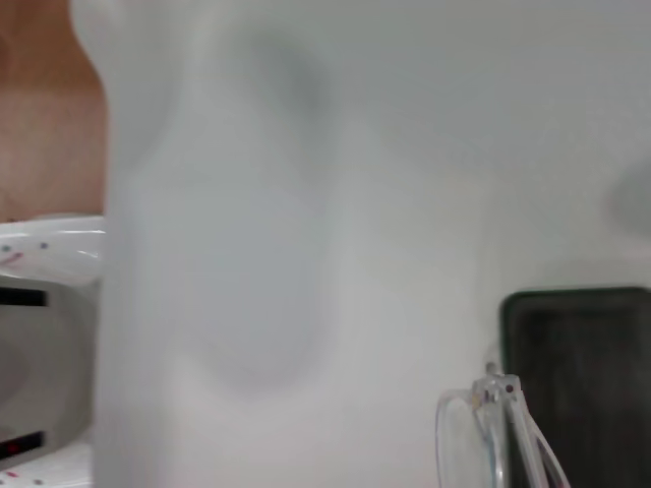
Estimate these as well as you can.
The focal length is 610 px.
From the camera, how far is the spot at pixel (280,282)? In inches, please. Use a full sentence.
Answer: From the viewpoint of this photo, the spot at pixel (280,282) is 10.8 inches away.
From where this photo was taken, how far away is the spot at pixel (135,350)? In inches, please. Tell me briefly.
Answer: The depth of the spot at pixel (135,350) is 10.9 inches.
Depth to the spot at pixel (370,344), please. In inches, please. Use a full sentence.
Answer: The range from the camera to the spot at pixel (370,344) is 10.6 inches.
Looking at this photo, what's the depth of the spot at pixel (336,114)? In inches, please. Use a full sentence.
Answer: The camera is separated from the spot at pixel (336,114) by 11.1 inches.
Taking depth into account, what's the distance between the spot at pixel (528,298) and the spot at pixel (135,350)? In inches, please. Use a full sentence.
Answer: The spot at pixel (135,350) lies at a distance from the spot at pixel (528,298) of about 6.9 inches.
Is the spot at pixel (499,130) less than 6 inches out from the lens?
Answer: no
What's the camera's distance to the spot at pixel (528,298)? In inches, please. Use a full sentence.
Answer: The z-distance from the camera to the spot at pixel (528,298) is 10.4 inches.
